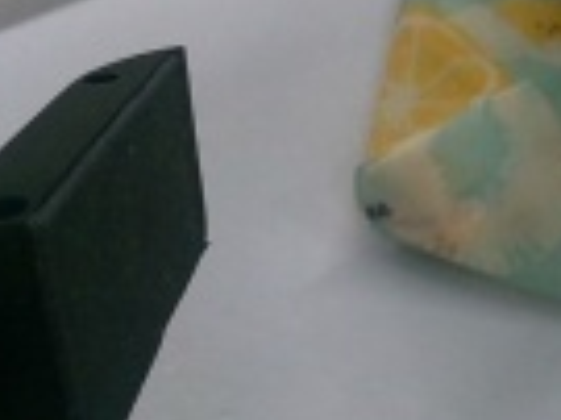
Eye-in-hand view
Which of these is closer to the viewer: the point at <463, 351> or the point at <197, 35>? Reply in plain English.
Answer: The nearer to the camera, of the point at <463, 351> and the point at <197, 35>, is the point at <463, 351>.
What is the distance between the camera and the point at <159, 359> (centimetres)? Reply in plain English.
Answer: The point at <159, 359> has a depth from the camera of 18.6 cm.
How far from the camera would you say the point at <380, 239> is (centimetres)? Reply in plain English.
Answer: The estimated depth of the point at <380, 239> from the camera is 19.5 cm.
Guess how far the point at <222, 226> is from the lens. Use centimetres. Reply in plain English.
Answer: In this image, the depth of the point at <222, 226> is roughly 19.9 cm.
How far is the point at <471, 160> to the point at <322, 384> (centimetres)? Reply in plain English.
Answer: Measured in 3D, the distance from the point at <471, 160> to the point at <322, 384> is 5.3 cm.
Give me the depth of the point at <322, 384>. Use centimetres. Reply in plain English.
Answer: The point at <322, 384> lies at roughly 18.0 cm from the camera.
